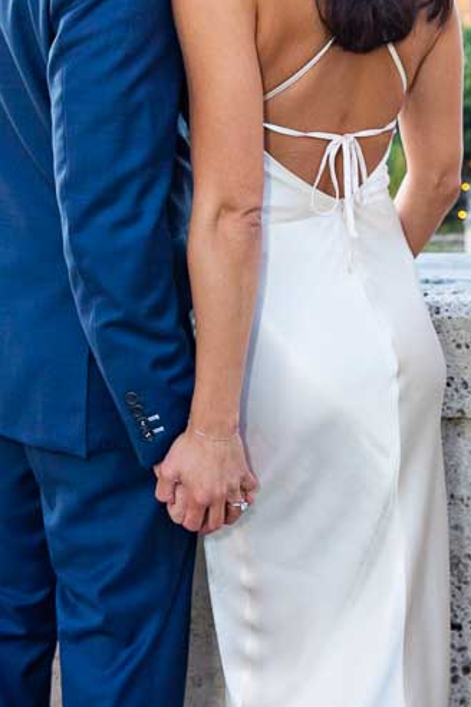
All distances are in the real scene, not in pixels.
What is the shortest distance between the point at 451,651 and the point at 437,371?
0.62m

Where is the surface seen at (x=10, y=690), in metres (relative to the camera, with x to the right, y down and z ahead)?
(-0.33, 0.49, 1.81)

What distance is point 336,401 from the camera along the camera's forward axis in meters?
1.55

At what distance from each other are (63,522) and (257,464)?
264mm

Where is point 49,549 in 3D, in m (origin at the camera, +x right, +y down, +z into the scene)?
(-0.25, 0.26, 1.67)

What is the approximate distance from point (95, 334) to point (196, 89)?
12.4 inches

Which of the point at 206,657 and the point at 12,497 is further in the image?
the point at 206,657

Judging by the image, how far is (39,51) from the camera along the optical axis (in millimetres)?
1420

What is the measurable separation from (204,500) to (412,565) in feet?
1.06

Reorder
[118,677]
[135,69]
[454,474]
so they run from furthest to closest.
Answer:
[454,474]
[118,677]
[135,69]

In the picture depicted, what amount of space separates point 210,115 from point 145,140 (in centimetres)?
10

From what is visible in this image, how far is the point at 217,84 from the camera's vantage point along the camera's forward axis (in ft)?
4.61

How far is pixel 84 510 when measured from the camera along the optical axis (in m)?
1.58

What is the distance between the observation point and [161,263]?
1.43m

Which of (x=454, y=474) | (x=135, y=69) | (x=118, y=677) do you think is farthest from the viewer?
(x=454, y=474)

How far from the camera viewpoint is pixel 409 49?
5.25ft

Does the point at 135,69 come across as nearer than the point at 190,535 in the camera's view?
Yes

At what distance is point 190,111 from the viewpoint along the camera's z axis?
1464 mm

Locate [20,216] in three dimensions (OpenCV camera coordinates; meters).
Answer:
(-0.27, -0.17, 1.53)

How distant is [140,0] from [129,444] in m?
0.55

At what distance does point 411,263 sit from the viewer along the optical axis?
64.9 inches

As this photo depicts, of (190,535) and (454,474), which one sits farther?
(454,474)

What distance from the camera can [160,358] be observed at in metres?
1.46
